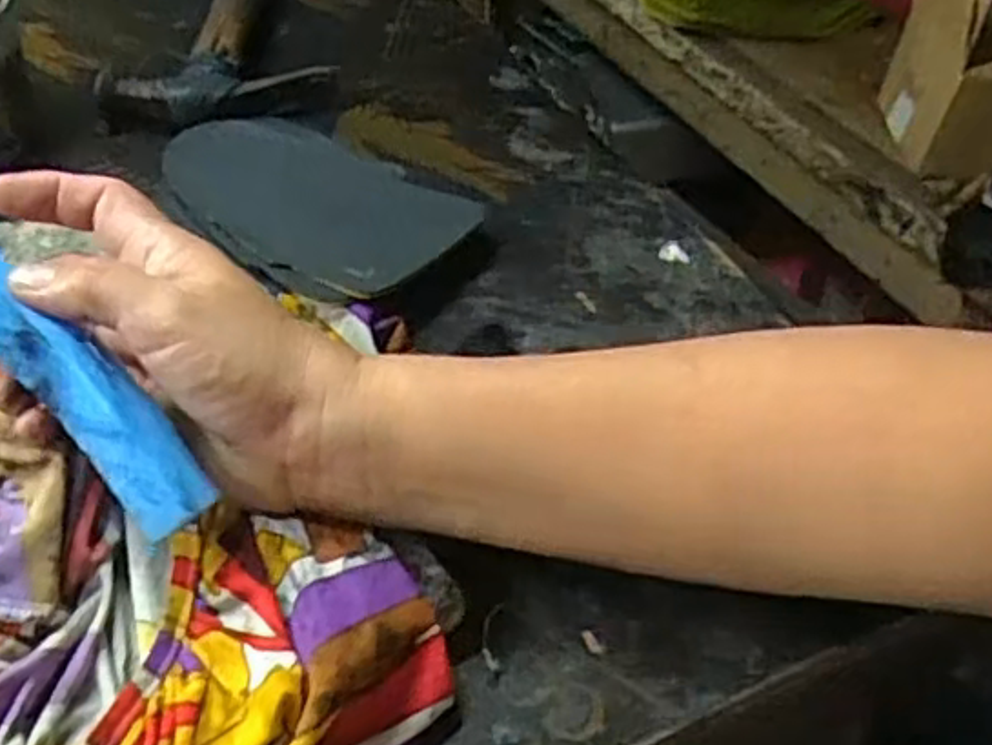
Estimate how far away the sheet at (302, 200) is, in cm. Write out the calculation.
Edge pixels: (164, 149), (432, 267)
Actual size ≈ 13.7 cm
Size in the image = √((432 - 164)² + (267 - 149)²) = 293 px
Focal length ≈ 1040 px
Depth = focal length · actual size / size in the image = 1040 · 13.7 / 293 = 48.6 cm
